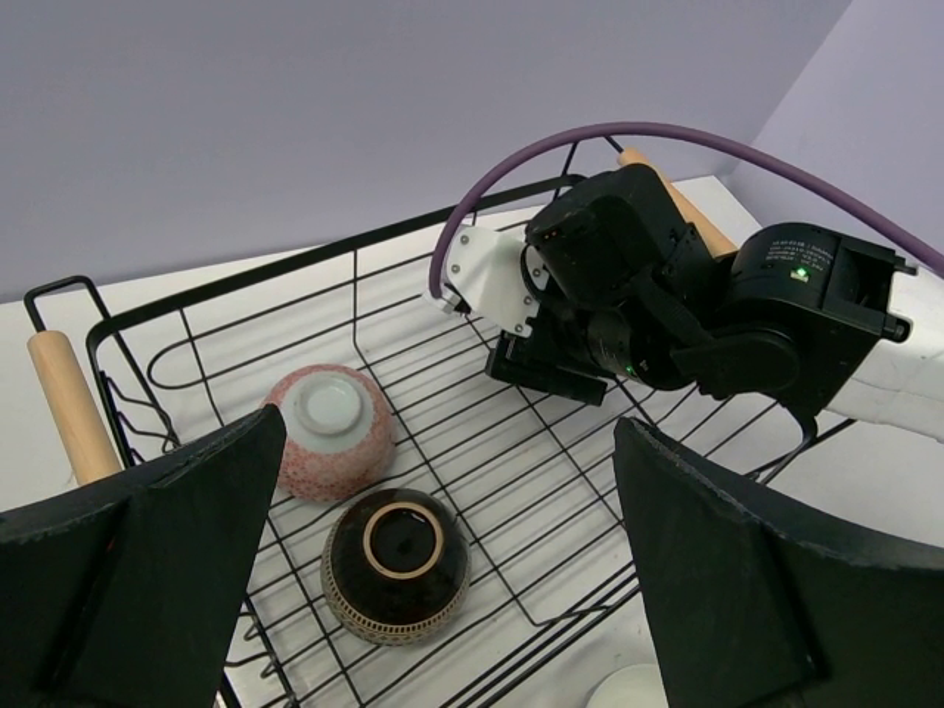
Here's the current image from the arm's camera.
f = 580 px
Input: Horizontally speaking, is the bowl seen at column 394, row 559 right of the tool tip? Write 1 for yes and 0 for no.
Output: 0
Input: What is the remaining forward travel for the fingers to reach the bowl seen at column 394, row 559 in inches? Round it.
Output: 2 inches.
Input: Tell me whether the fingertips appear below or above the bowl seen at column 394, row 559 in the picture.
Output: Above.
